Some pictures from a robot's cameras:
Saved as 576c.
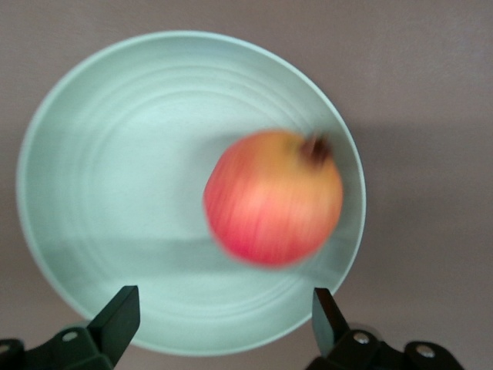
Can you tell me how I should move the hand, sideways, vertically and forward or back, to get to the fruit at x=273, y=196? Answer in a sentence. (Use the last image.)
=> The move is 2.4 cm right, 5.5 cm up and 0.2 cm back.
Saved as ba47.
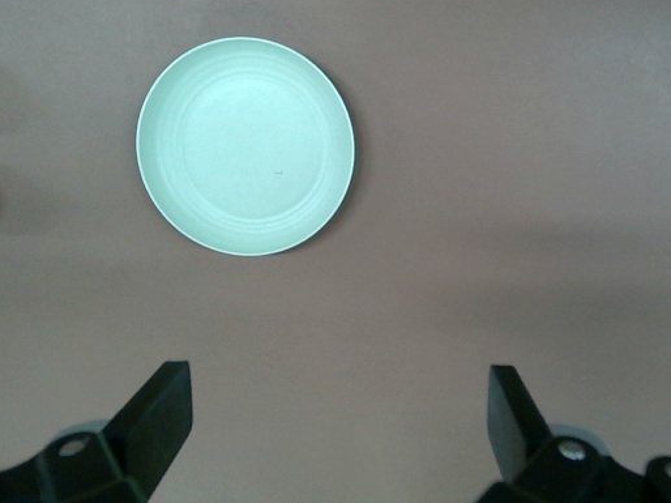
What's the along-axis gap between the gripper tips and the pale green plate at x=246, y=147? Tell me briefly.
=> 39.0 cm.
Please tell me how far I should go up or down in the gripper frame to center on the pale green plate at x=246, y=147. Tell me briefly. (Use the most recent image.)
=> Should be 6.3 cm up.
